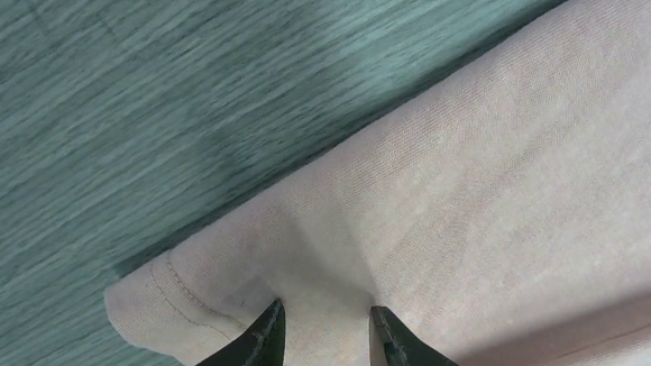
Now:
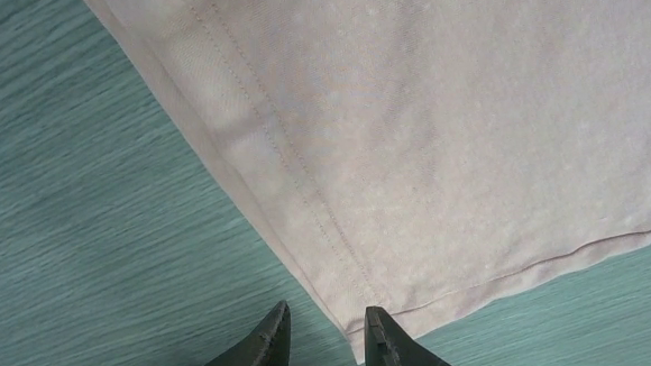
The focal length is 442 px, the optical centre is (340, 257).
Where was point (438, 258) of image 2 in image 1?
out of view
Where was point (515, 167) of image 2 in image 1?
out of view
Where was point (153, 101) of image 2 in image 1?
out of view
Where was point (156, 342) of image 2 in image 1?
out of view
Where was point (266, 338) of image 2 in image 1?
on the gripper
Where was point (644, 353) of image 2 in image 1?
out of view
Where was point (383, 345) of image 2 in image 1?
on the gripper
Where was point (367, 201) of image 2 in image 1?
out of view
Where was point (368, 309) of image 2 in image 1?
on the gripper
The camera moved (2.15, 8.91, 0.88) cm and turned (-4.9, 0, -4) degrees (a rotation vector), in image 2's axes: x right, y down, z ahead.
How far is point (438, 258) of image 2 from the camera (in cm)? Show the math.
Same point in image 1: out of view, so can't triangulate
Estimated depth ≈ 21.4 cm
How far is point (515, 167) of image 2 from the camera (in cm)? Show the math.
Same point in image 1: out of view, so can't triangulate
Estimated depth ≈ 18.8 cm
